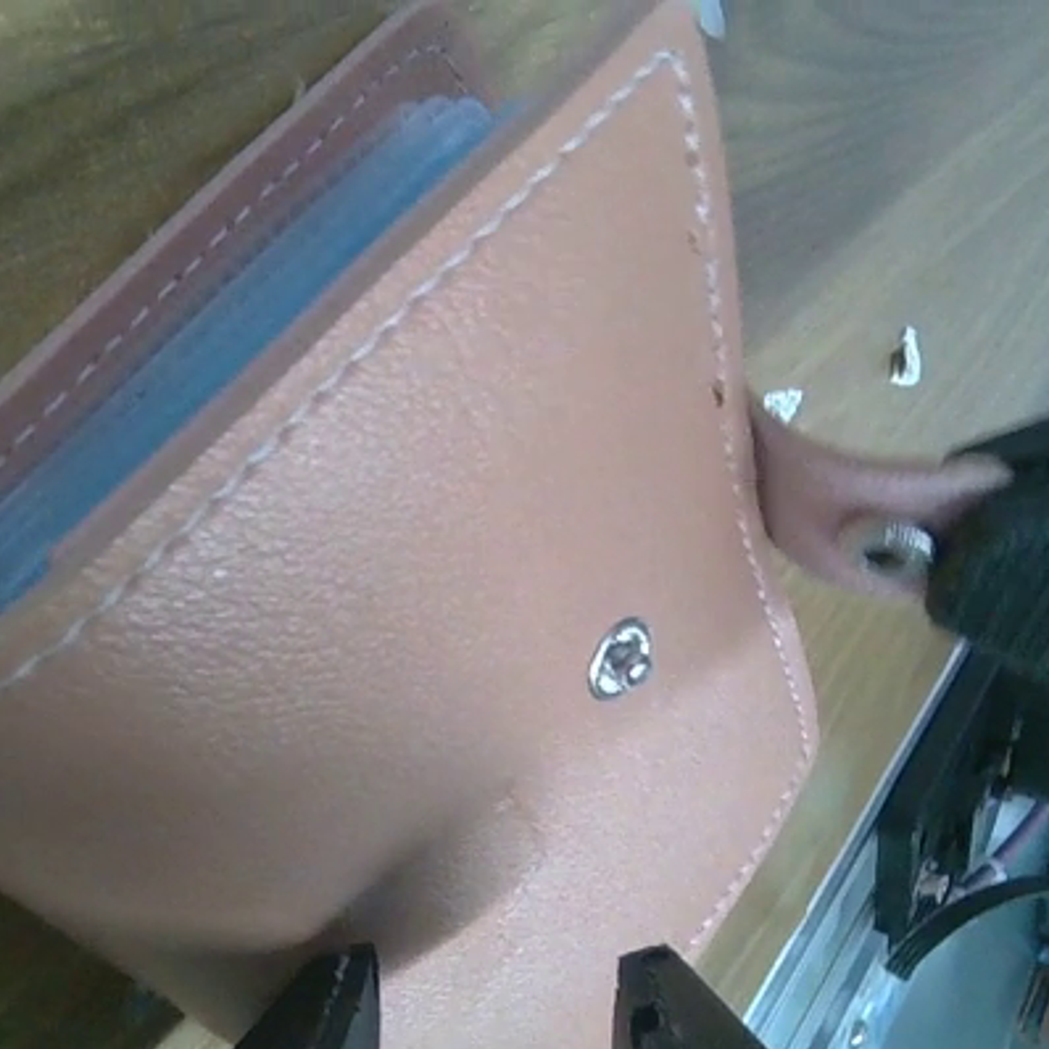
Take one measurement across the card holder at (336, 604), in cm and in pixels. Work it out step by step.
True span ≈ 7.9 cm
Edges: (114, 961), (708, 84)
Span in pixels = √((708 - 114)² + (961 - 84)²) = 1059 px
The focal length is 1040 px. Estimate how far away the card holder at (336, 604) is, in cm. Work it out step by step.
Depth = focal length · true span / span in pixels = 1040 · 7.9 / 1059 = 7.8 cm
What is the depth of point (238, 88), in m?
0.08
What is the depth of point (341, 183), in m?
0.08
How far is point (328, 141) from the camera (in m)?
0.09
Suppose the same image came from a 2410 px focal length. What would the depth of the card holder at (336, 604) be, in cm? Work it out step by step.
Depth = focal length · true span / span in pixels = 2410 · 7.9 / 1059 = 18.0 cm
